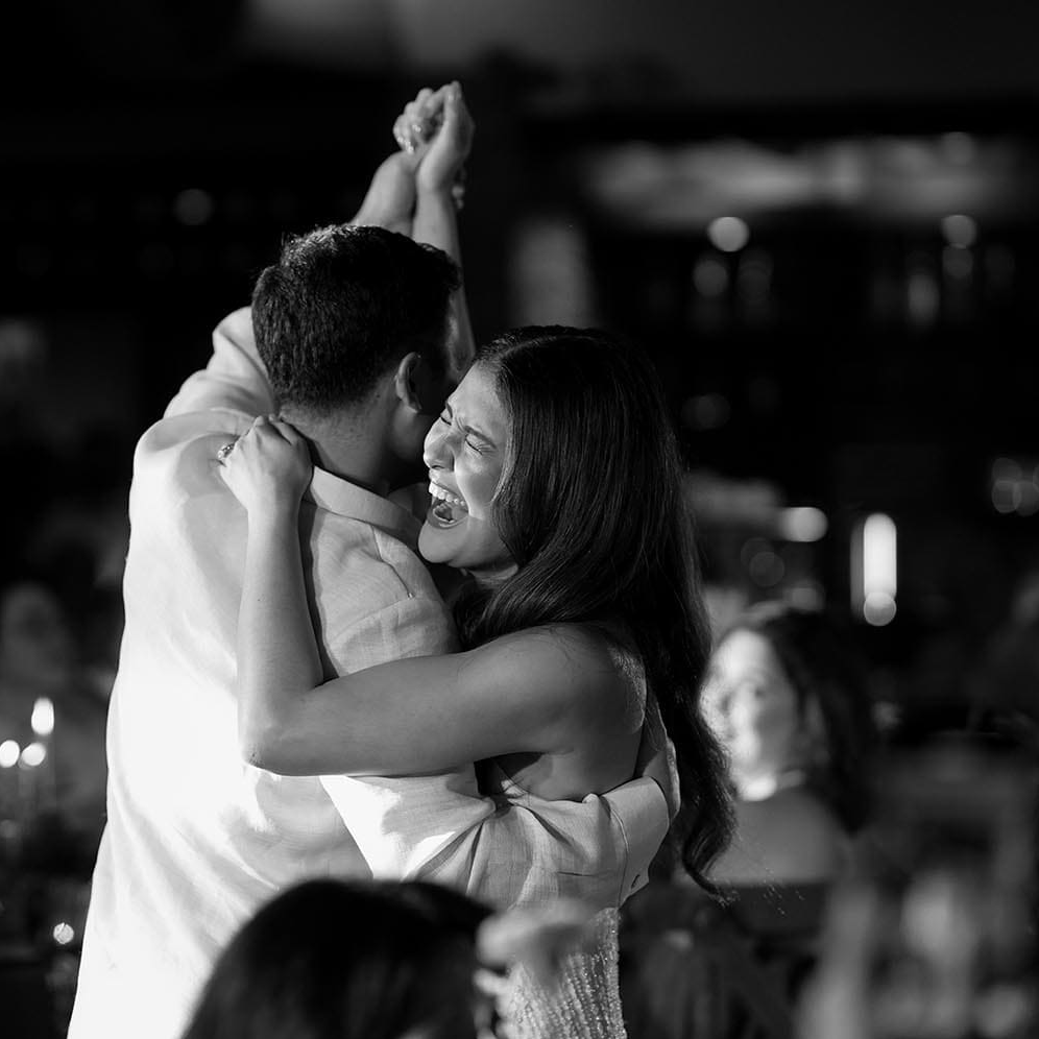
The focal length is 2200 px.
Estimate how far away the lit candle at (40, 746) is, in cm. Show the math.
Edge pixels: (37, 698), (37, 811)
Actual size ≈ 21.3 cm
Apparent size = 811 - 698 = 113 px
Distance from the camera = focal length · actual size / apparent size = 2200 · 21.3 / 113 = 414.7 cm
